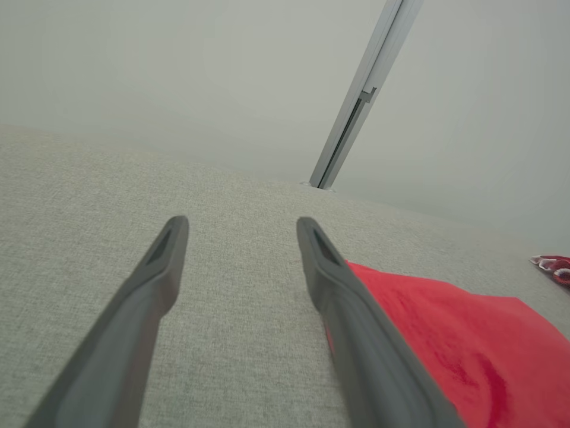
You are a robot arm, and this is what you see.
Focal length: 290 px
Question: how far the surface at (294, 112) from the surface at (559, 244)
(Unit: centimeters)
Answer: The surface at (294, 112) and the surface at (559, 244) sit about 97.2 centimeters from each other.

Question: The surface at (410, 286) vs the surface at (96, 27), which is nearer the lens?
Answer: Between the surface at (410, 286) and the surface at (96, 27), the lens is nearest to the surface at (410, 286).

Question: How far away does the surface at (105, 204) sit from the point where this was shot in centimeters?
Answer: Judging by eye, the surface at (105, 204) is 25.7 centimeters from the camera.

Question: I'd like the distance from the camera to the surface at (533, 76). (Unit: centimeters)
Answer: The camera sees the surface at (533, 76) at a depth of 68.9 centimeters.

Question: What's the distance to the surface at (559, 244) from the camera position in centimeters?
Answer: The estimated depth of the surface at (559, 244) from the camera is 99.6 centimeters.

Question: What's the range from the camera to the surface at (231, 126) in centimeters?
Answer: The camera's distance to the surface at (231, 126) comes out to 67.4 centimeters.

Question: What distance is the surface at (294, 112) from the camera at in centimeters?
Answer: The surface at (294, 112) appears at a camera distance of 67.4 centimeters.

